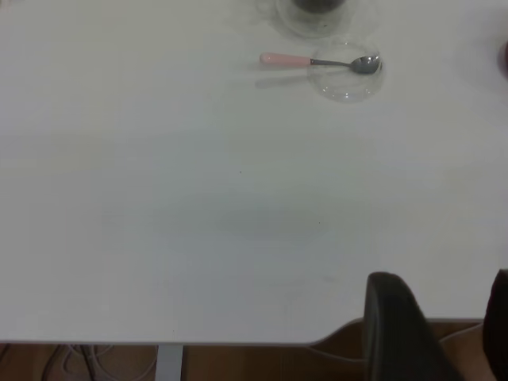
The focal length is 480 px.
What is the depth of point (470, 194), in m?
0.51
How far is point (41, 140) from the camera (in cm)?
54.2
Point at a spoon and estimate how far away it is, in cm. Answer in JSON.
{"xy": [367, 63], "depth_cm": 57.4}
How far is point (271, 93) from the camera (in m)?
0.56
